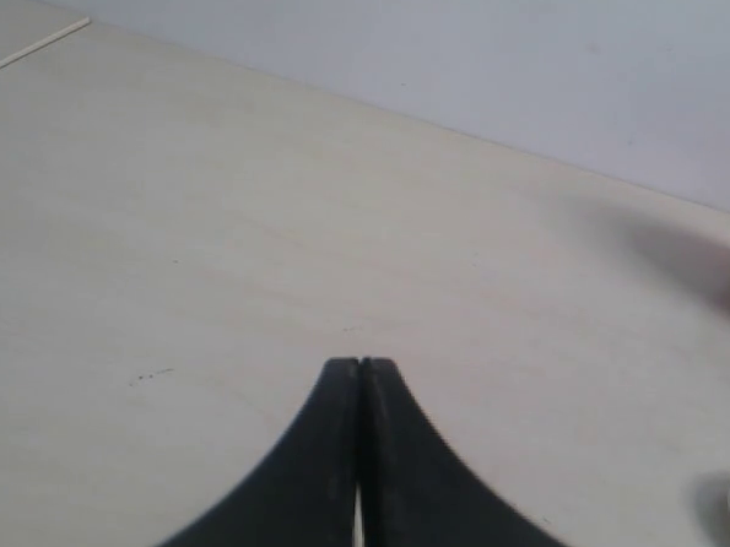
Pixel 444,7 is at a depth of 599 mm.
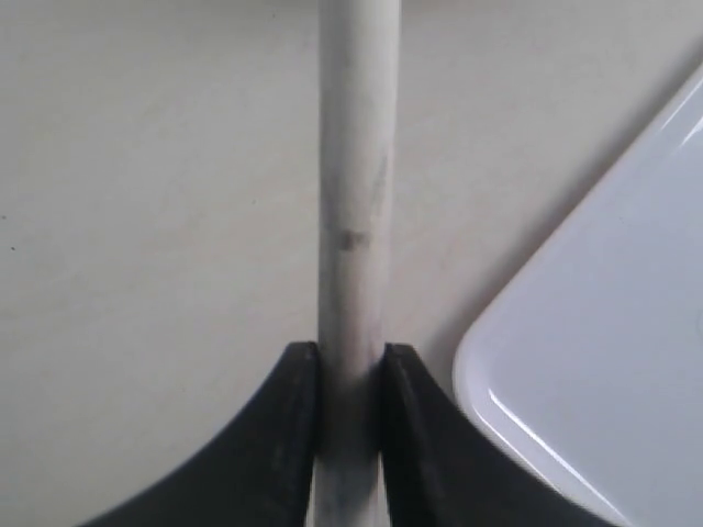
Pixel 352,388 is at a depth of 105 mm.
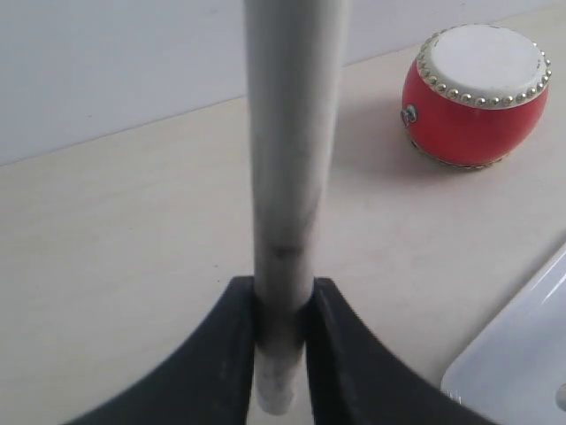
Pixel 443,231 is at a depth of 441 mm.
